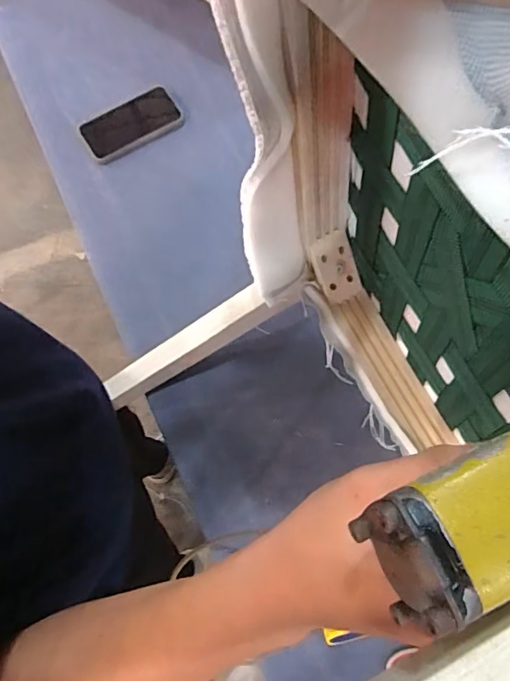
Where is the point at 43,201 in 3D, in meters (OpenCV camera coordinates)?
(-0.680, -0.410, 1.888)

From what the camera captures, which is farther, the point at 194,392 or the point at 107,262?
the point at 107,262

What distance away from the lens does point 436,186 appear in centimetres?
40.8

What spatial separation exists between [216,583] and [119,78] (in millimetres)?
927

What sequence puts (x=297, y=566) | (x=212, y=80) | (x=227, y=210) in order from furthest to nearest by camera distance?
(x=212, y=80) → (x=227, y=210) → (x=297, y=566)

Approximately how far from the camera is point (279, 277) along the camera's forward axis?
2.176 ft

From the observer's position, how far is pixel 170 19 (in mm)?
1019

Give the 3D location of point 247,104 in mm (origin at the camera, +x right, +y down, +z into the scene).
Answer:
(0, -184, 472)

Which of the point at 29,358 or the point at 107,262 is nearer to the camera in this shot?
the point at 29,358

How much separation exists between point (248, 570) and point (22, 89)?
95.5cm

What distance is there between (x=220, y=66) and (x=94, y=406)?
0.754 metres

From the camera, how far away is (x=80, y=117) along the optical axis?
0.950m

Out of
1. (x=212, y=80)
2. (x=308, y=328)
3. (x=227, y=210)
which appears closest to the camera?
(x=308, y=328)

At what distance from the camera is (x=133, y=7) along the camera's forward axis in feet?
3.395

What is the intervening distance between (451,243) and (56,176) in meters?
0.710

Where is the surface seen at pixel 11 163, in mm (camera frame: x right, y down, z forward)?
(-790, -535, 1944)

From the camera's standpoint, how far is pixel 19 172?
1929 millimetres

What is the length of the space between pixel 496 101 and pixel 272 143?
297 millimetres

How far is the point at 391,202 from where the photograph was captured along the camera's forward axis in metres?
0.506

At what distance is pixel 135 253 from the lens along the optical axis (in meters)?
0.842

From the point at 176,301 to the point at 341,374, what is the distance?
27.1 cm

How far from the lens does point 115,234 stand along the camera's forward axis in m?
0.863

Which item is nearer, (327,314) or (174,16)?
(327,314)
